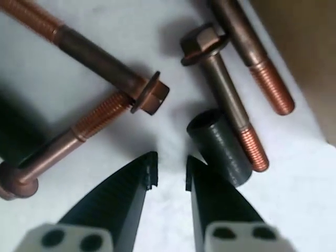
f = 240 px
Estimate how far from the lens the point at [97, 181] is. I need it in centimeters. Roughly is fine.

13

Estimate how far from the lens the dark sleeve at [220, 146] is. I need it in centimeters. Roughly is fine.

11

Estimate how far from the lens the point at [215, 98] is. I need it in centimeters. Roughly is fine.

11

Estimate how far from the lens the point at [237, 117] is. I need it in centimeters. Roughly is fine.

11

Estimate how far from the lens the point at [195, 93] is. I need it in centimeters. Roughly is fine.

12

Estimate how far from the lens the point at [150, 147] is. I need it in centimeters. Roughly is fine.

13

Looking at this photo, is the point at [316, 73] farther from the camera than the point at [216, 171]? True or false?

False

What is the true 3D distance from the point at [97, 181] to the dark sleeve at [220, 146], in centimeters? Roughly is fine.

7

